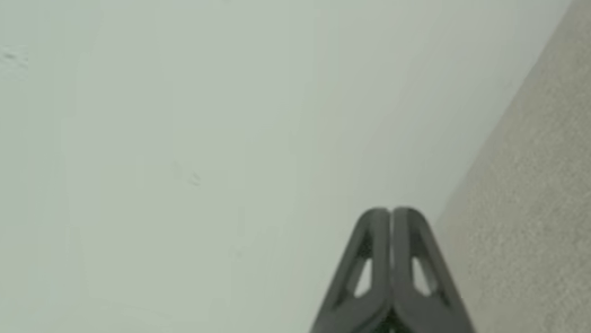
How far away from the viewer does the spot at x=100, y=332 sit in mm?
978

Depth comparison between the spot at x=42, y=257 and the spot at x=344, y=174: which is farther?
spot at x=42, y=257

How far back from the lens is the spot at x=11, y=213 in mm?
853

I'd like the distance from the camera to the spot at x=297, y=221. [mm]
778

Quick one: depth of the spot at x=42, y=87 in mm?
727

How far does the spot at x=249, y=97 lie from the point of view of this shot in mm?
685

